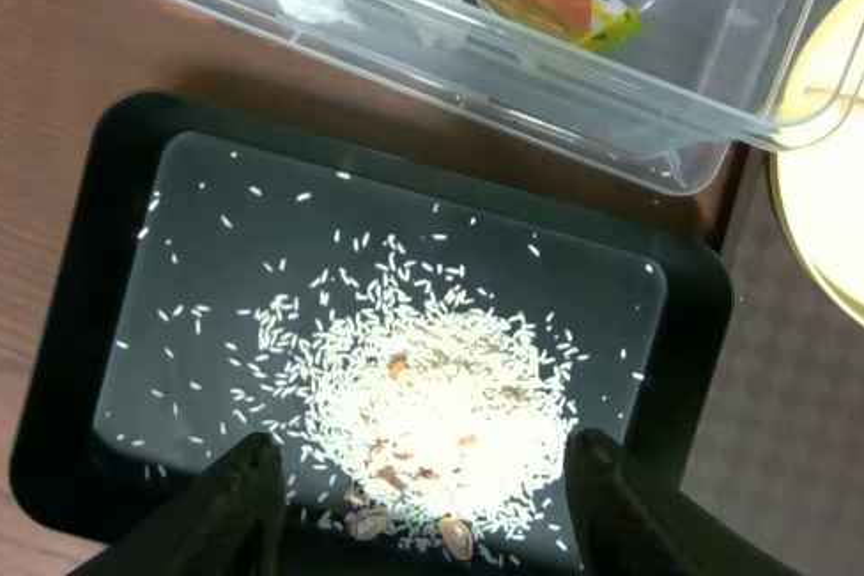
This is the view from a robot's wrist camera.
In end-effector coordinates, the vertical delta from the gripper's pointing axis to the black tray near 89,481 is 13.9 centimetres down.
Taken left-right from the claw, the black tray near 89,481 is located 15.4 centimetres to the left.
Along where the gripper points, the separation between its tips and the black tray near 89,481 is 12.3 centimetres.
